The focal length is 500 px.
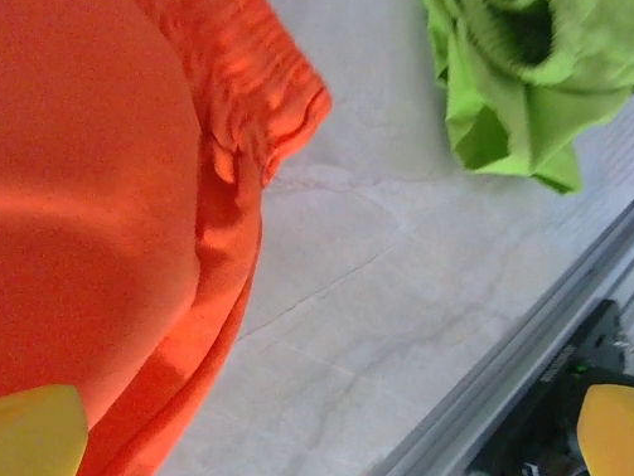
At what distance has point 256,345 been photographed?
18.2cm

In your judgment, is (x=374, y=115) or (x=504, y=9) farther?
(x=504, y=9)

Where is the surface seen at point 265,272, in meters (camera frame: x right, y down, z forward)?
(-0.019, 0.013, 0.183)

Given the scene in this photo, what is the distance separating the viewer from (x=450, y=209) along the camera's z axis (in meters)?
0.25

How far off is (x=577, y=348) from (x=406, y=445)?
180 mm

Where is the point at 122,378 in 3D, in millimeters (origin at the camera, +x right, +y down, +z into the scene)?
(-53, 38, 136)

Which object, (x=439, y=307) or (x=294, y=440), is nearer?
(x=294, y=440)

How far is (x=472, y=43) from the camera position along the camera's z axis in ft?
0.73

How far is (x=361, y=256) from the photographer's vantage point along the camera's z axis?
0.21 m

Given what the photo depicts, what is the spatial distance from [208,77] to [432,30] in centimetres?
12.5

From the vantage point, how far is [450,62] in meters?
0.22

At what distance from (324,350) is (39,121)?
0.431 ft

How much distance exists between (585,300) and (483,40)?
0.774 feet

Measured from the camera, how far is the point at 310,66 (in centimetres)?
17.5

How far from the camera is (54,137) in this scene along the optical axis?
0.416 feet

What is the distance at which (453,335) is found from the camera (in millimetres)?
262

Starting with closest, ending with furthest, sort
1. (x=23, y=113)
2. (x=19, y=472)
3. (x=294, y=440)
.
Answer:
1. (x=19, y=472)
2. (x=23, y=113)
3. (x=294, y=440)
